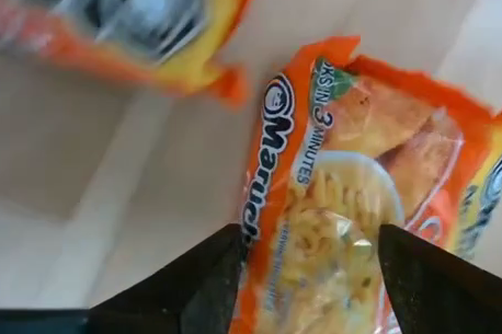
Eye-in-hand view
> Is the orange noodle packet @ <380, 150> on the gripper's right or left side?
right
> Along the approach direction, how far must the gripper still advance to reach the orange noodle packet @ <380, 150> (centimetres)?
1.2
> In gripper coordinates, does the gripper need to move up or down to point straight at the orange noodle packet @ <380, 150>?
up
